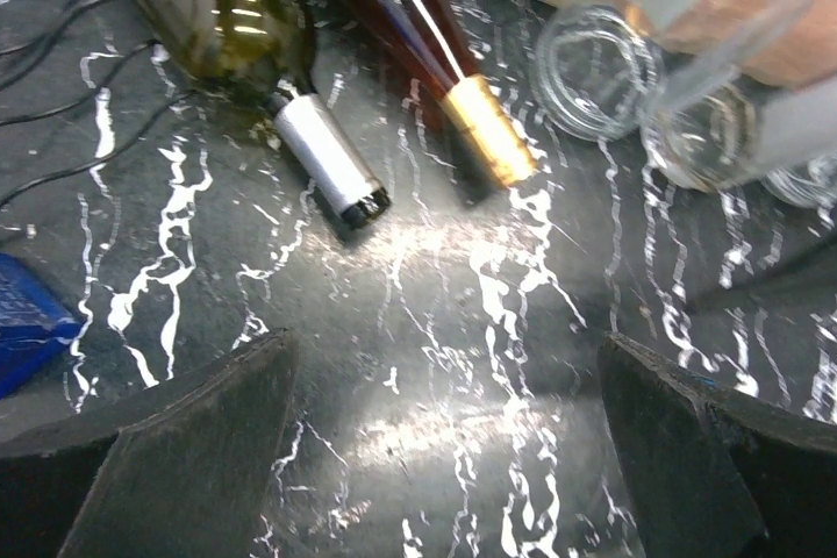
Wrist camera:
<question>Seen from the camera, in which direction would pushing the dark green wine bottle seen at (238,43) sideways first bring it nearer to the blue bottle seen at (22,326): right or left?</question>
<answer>left</answer>
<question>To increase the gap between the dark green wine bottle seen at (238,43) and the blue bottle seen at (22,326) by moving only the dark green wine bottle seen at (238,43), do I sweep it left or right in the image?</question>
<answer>right</answer>
